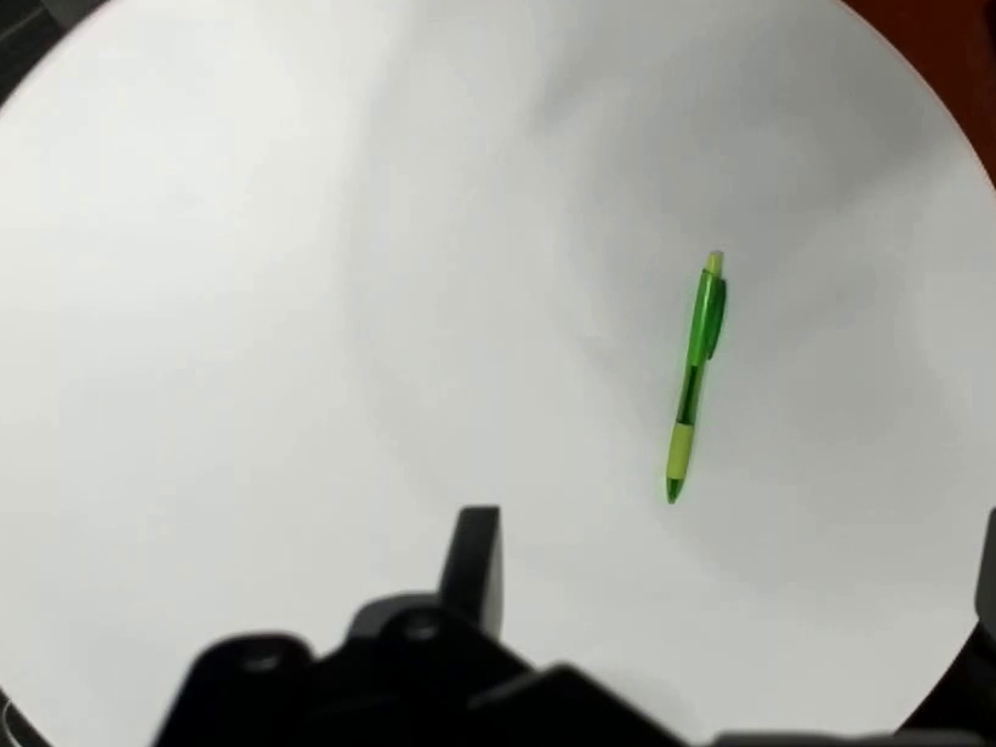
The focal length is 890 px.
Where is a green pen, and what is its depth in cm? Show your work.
Position in the image: (694, 376)
Endpoints: (674, 502), (719, 252)
Size in pixels = √((719 - 674)² + (502 - 252)²) = 254 px
Physical size ≈ 13.4 cm
Depth = focal length × physical size / size in pixels = 890 × 13.4 / 254 = 47.0 cm
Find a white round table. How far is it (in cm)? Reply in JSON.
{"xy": [188, 364], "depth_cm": 43.4}
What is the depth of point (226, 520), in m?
0.469
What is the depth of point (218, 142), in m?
0.397
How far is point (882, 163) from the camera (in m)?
0.426
